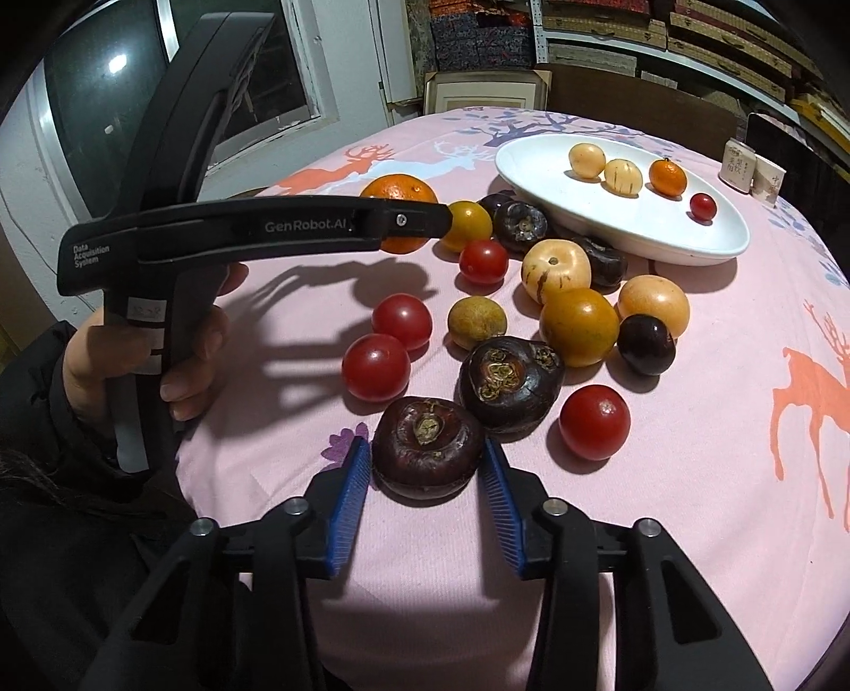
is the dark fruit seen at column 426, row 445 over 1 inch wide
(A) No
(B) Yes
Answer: (B)
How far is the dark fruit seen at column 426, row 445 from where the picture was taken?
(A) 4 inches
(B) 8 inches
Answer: (A)
